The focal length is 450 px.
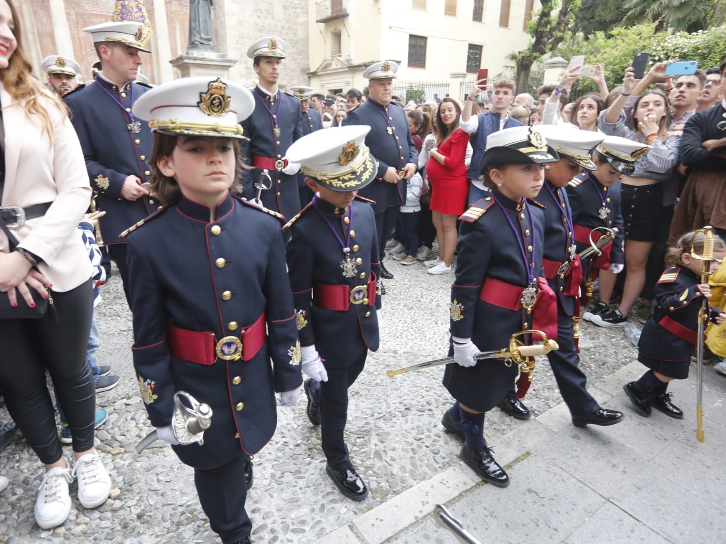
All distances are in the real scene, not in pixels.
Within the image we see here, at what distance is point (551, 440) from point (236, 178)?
2669mm

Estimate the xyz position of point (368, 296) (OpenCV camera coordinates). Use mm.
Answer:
(25, 133, 2410)

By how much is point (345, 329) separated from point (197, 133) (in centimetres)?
126

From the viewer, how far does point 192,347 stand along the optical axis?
1.72 metres

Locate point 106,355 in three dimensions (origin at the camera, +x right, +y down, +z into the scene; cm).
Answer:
(-223, 73, 385)

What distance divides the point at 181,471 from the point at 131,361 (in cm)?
155

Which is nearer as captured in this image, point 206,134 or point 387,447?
point 206,134

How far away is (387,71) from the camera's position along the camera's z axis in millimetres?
4807

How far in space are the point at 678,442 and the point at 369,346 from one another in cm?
234

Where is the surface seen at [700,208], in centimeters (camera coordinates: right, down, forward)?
(307, -58, 418)

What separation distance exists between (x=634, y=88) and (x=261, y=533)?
18.3 feet

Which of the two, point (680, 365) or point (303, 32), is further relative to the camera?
point (303, 32)

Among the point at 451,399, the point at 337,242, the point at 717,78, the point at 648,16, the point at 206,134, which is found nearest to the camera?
the point at 206,134

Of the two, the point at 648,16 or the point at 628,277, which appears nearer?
the point at 628,277

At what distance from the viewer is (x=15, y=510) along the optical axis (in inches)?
92.6

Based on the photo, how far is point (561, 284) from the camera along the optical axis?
10.00 ft

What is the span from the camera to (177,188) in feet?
5.52

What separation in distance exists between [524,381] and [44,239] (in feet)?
8.25

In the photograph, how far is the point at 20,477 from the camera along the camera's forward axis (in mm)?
2556

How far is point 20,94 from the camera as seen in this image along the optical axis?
1.85 m

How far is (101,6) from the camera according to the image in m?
19.4

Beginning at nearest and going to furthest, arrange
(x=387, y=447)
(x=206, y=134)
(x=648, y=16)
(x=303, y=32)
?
(x=206, y=134) < (x=387, y=447) < (x=648, y=16) < (x=303, y=32)

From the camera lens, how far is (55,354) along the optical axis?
2153 millimetres
